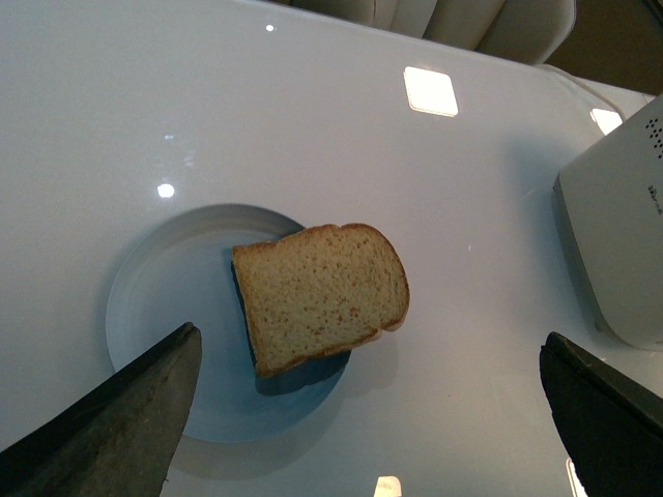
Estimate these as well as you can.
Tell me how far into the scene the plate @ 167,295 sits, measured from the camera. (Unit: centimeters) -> 33.8 centimeters
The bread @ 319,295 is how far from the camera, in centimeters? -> 34.6 centimeters
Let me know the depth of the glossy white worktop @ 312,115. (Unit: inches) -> 19.2 inches
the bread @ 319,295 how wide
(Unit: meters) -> 0.140 meters
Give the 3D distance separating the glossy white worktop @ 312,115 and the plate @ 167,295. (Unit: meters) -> 0.272 meters
